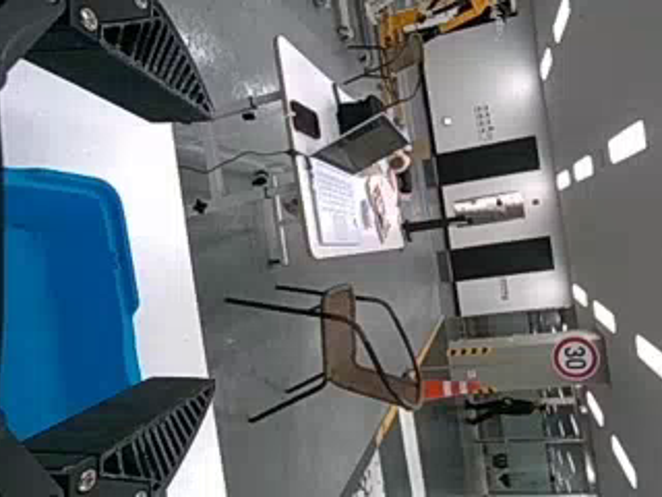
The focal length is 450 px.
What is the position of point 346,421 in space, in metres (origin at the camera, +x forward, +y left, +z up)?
(3.123, -0.112, -1.199)

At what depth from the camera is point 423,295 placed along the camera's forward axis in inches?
273.70

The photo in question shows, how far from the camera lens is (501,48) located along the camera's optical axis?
798.8 cm

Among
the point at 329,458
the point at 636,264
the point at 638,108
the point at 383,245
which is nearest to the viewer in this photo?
the point at 383,245

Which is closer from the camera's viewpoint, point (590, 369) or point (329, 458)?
point (329, 458)

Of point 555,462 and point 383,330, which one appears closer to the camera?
point 383,330

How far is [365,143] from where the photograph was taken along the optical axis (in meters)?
1.30

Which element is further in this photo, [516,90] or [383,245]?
[516,90]

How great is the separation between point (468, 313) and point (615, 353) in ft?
12.17

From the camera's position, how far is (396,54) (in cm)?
425.5

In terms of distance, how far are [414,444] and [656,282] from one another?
3.07 metres

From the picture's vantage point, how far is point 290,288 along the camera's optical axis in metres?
2.39

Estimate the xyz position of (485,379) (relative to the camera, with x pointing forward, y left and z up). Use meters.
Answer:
(7.609, -2.690, -2.300)

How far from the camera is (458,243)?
950.2cm

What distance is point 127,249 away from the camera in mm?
429

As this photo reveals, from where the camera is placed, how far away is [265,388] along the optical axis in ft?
7.22

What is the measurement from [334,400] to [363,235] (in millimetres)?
1728

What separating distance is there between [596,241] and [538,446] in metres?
5.15

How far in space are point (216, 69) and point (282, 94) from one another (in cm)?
122.6

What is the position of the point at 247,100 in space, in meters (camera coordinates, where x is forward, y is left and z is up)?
(1.327, 0.239, 0.428)

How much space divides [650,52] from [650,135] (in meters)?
0.74

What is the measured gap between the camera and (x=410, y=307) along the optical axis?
5862mm

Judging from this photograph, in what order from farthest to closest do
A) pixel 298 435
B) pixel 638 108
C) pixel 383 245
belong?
pixel 638 108 > pixel 298 435 > pixel 383 245
